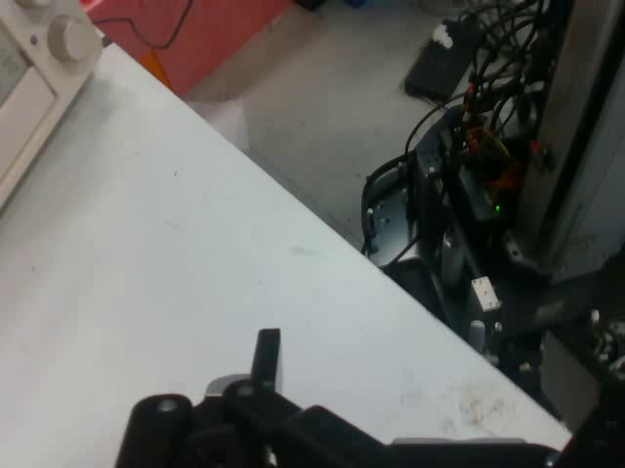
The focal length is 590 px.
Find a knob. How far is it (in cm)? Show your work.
Location: (72, 38)
Edges: (48, 38), (98, 38)
Span in pixels = 98 − 48 = 50 px
True span ≈ 4.6 cm
Distance from the camera = focal length × true span ÷ span in pixels = 590 × 4.6 ÷ 50 = 54.3 cm
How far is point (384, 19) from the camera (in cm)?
128.1
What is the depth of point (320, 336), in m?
0.439
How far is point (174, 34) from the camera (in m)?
1.188
